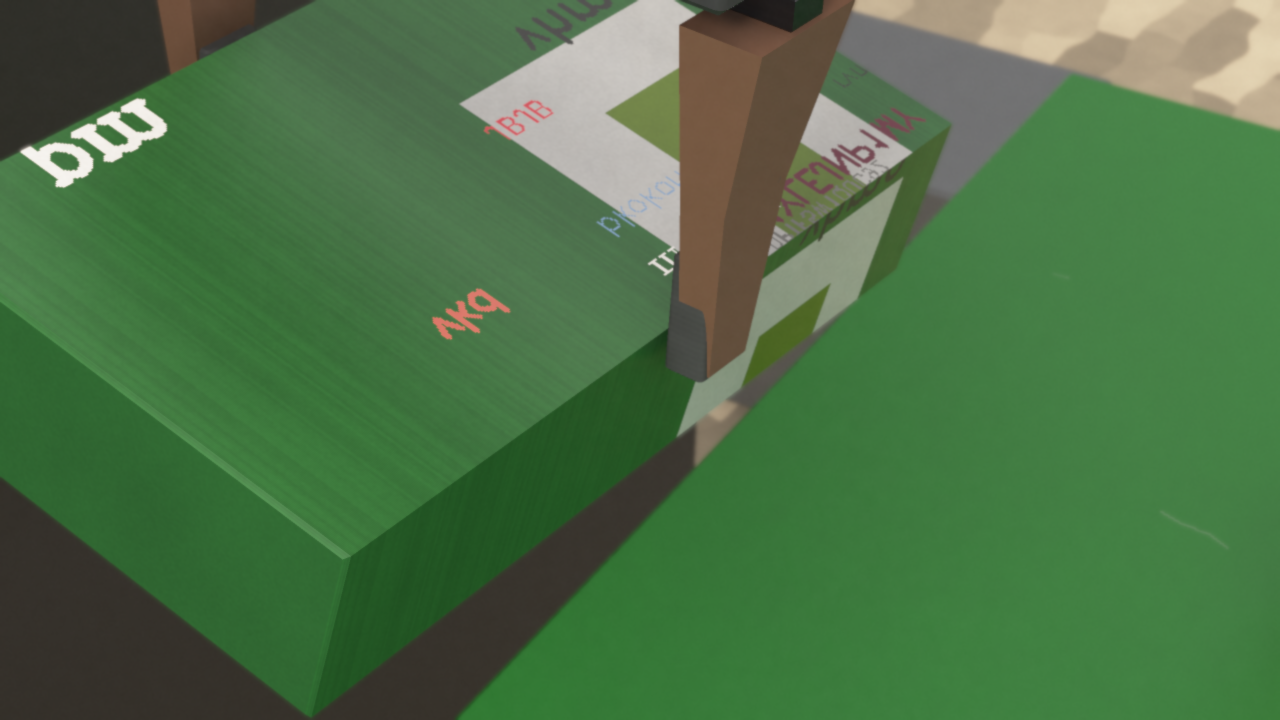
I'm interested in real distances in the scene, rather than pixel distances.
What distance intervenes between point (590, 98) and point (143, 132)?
3.25 inches

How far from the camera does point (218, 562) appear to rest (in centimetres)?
44.0

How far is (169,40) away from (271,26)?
20 mm

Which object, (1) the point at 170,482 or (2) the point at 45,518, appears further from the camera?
(2) the point at 45,518

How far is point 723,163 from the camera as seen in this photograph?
44.8cm

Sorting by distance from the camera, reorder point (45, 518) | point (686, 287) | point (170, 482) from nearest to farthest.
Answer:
1. point (170, 482)
2. point (686, 287)
3. point (45, 518)

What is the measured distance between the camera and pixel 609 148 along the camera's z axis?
509 mm

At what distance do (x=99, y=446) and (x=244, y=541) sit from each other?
0.098ft

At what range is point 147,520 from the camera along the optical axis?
17.58 inches

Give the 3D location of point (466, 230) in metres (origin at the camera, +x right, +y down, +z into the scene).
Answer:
(-0.029, -0.021, 0.483)

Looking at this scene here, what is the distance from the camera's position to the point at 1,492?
0.843m

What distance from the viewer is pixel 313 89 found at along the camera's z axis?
50.1 cm

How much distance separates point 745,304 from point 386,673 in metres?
0.646

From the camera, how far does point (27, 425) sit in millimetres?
455

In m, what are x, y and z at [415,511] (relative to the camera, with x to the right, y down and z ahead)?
(-0.033, 0.022, 0.432)

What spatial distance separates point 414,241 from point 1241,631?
41.6 centimetres

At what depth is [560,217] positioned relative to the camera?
49.1 centimetres

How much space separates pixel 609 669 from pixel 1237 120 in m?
0.396

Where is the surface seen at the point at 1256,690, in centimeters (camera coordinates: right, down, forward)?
(17.0, 9.1, 80.3)

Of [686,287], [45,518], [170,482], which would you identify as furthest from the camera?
[45,518]

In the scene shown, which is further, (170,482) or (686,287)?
(686,287)

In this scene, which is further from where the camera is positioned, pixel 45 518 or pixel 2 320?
pixel 45 518

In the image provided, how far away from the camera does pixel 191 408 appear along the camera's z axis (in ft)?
1.431
